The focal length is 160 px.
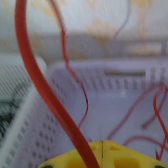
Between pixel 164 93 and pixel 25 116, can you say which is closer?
pixel 25 116

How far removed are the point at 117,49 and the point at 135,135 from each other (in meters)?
0.16

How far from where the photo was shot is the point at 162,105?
265 millimetres

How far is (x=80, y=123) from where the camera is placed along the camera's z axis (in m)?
0.29

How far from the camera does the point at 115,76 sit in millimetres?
272

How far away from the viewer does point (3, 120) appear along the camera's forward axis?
1.119ft

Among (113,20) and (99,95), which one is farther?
(99,95)

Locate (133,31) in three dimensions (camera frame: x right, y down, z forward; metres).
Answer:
(0.083, -0.087, 0.264)

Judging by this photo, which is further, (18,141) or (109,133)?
(109,133)

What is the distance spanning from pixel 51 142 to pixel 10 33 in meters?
0.22

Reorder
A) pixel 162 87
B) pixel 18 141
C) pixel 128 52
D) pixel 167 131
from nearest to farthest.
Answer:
pixel 18 141
pixel 167 131
pixel 162 87
pixel 128 52

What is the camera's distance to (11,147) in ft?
0.65

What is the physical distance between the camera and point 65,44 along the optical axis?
32.4cm

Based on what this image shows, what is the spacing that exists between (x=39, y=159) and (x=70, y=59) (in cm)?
20.3

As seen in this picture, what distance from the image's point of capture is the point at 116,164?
0.07 metres

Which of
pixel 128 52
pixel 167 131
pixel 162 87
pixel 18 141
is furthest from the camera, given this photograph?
pixel 128 52

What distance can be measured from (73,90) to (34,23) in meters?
0.14

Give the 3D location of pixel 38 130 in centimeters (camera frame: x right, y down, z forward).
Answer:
(-6.6, 6.9, 24.6)

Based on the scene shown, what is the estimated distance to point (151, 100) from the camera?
0.909ft

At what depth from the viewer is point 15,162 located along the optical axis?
204 mm

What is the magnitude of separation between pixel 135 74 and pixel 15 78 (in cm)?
22.7

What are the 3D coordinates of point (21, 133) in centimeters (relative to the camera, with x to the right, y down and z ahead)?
(-7.8, 6.2, 21.2)

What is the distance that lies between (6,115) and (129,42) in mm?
283
